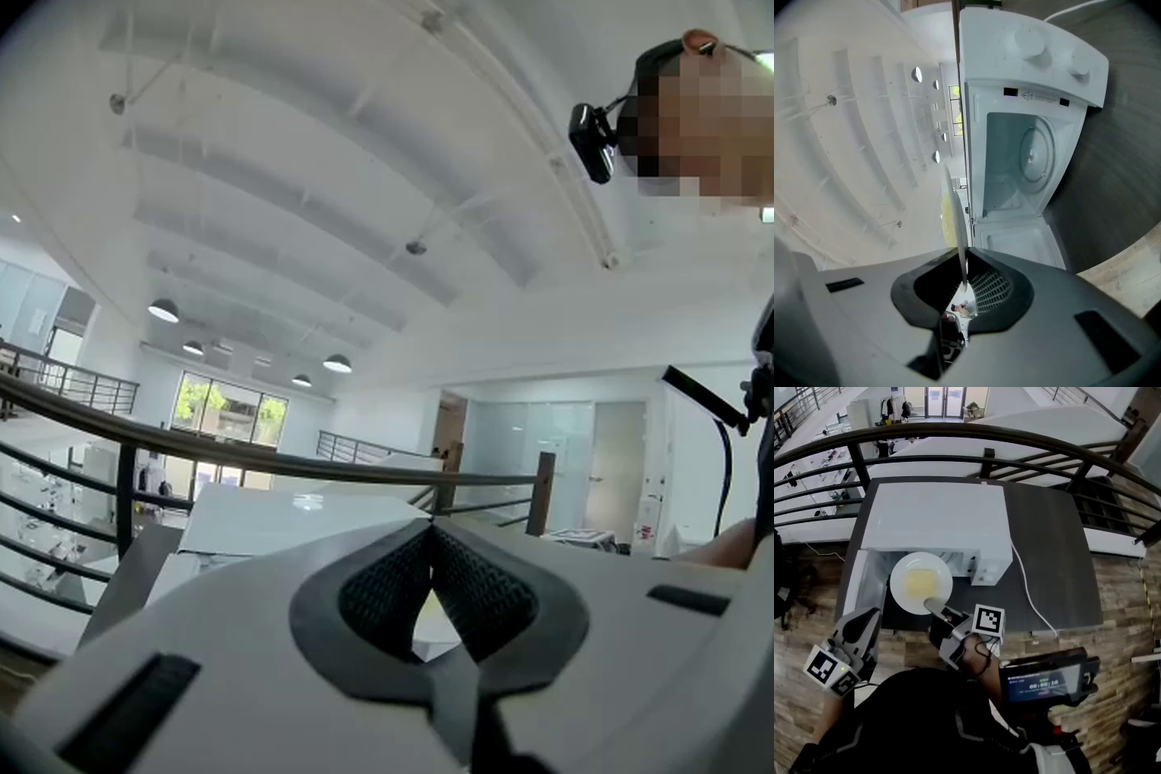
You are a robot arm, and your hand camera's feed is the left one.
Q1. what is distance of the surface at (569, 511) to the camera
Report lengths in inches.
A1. 131.4 inches.

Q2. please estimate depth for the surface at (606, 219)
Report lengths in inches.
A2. 62.6 inches.

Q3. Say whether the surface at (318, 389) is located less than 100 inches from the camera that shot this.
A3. No.

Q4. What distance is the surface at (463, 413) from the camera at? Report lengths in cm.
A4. 572.7 centimetres.

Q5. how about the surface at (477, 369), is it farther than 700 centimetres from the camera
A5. No.

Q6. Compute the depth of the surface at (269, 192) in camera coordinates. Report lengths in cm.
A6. 273.6 centimetres.

